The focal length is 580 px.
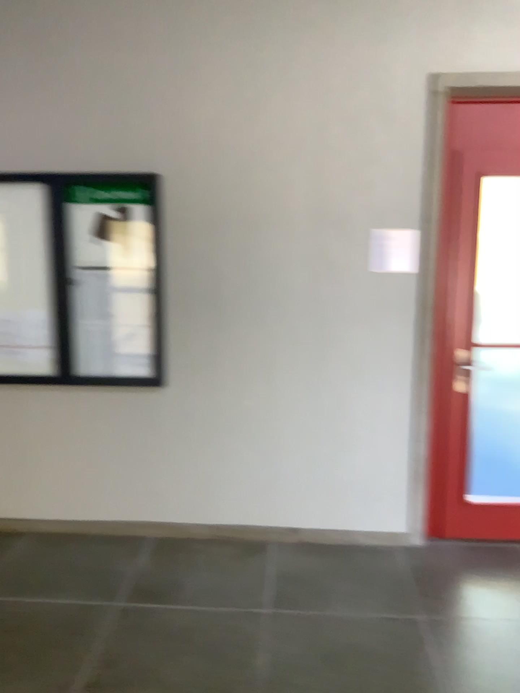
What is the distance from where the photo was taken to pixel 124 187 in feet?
10.1

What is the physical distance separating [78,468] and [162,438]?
1.73 ft

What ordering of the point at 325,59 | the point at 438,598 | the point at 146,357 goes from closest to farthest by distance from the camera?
the point at 438,598, the point at 325,59, the point at 146,357

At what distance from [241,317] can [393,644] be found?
169 cm

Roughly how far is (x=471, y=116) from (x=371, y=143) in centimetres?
53

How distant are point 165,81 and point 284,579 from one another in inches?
101

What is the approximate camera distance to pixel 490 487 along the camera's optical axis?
10.5 feet

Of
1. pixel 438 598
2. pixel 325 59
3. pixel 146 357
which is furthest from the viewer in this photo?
pixel 146 357

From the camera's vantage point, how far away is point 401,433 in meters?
3.17

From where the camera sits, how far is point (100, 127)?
10.0ft

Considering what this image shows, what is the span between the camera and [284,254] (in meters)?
3.08

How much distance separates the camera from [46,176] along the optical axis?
311 centimetres

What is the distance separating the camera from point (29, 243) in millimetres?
3164

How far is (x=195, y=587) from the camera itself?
9.11 feet

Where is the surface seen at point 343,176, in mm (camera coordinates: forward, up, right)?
(2994, 836, 436)

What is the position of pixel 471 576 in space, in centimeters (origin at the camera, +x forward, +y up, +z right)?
(291, -118, 106)

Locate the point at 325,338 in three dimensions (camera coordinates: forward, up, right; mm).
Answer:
(3119, 3, 353)

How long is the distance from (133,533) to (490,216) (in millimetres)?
2590

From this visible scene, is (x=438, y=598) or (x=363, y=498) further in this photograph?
(x=363, y=498)

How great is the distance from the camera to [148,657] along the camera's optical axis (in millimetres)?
2309

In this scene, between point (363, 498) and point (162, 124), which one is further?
point (363, 498)

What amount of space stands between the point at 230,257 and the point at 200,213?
0.28 m
